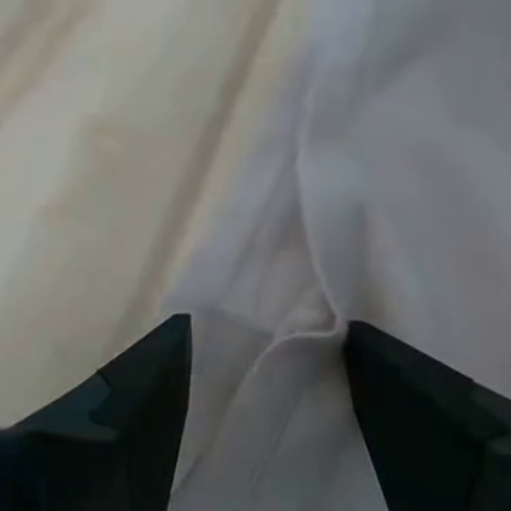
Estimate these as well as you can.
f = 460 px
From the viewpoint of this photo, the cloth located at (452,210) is 130 mm away.
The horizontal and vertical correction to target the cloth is 53 mm right and 22 mm up.
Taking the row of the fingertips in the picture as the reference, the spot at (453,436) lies below it.
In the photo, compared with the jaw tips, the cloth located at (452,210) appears higher.
